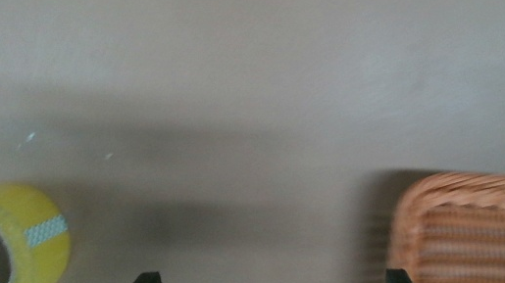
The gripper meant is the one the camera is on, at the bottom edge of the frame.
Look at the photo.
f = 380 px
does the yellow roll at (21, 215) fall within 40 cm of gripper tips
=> yes
